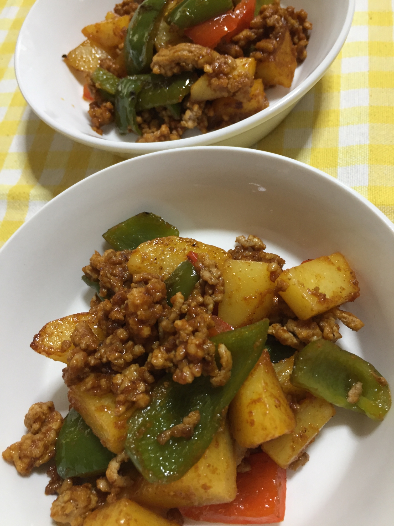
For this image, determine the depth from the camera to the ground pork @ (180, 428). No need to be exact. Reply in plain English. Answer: From the viewpoint of this photo, the ground pork @ (180, 428) is 15 cm away.
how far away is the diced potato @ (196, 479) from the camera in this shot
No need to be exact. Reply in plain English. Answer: Relative to the camera, the diced potato @ (196, 479) sits at a depth of 15 cm.
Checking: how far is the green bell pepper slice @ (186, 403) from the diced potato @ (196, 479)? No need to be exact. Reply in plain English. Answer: The diced potato @ (196, 479) lies at a distance from the green bell pepper slice @ (186, 403) of about 2 cm.
